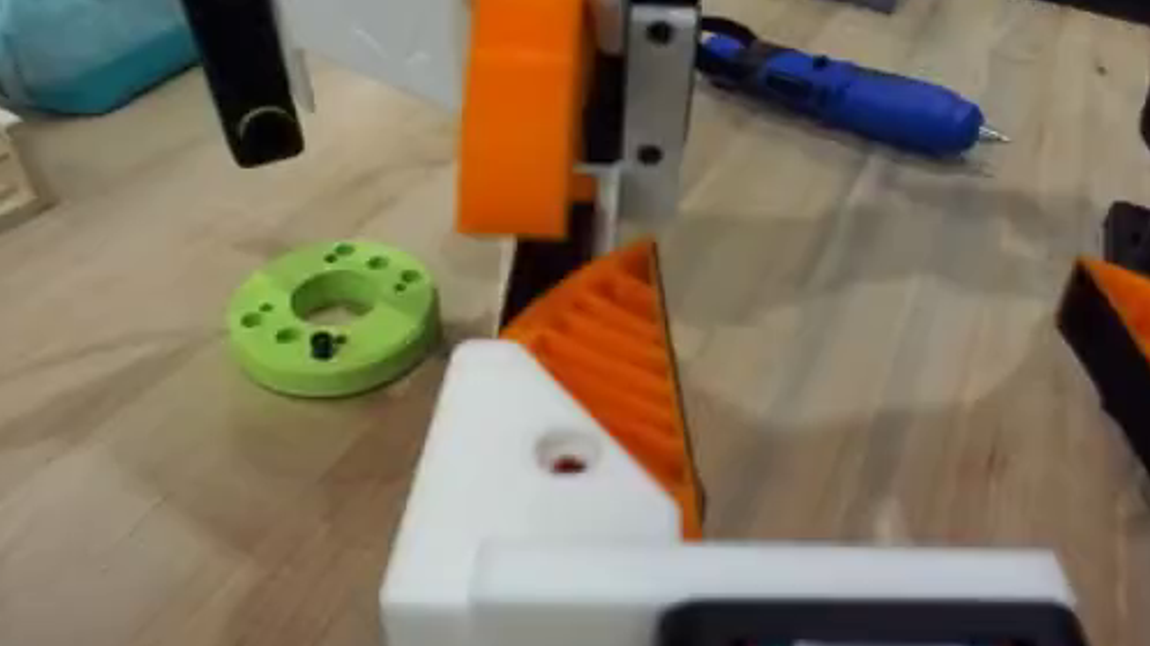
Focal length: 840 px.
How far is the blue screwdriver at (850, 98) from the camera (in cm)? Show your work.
True span ≈ 4.2 cm
Endpoints: (842, 127), (860, 67)
Span in pixels = √((860 − 842)² + (127 − 67)²) = 63 px
Distance = focal length × true span / span in pixels = 840 × 4.2 / 63 = 56.0 cm
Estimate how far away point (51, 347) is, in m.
0.363
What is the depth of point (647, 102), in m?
0.240
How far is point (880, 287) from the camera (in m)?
0.461
